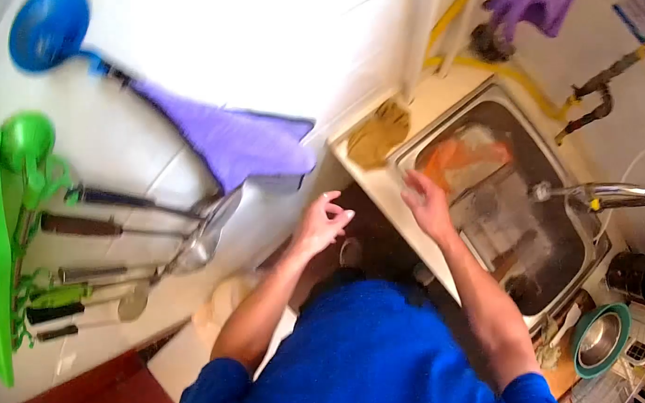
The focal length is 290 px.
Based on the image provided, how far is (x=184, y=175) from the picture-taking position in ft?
1.302

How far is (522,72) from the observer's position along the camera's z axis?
58.9 cm

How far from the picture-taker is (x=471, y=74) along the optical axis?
65.6 cm

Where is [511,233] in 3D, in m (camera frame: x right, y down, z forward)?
(0.623, 0.107, 0.800)

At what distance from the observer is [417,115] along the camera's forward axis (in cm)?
68.9

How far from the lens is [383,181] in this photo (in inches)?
27.83

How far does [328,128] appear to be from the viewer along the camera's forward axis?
632mm

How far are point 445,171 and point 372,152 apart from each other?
0.954 ft

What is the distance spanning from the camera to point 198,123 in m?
0.235

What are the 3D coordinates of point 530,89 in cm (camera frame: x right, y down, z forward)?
(56.5, -32.3, 60.0)

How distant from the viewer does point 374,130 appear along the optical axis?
69.5cm

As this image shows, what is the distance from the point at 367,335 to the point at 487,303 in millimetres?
201

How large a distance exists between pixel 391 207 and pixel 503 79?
1.588 ft

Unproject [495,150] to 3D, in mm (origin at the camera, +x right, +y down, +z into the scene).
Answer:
(561, -172, 806)

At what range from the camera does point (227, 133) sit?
277 millimetres
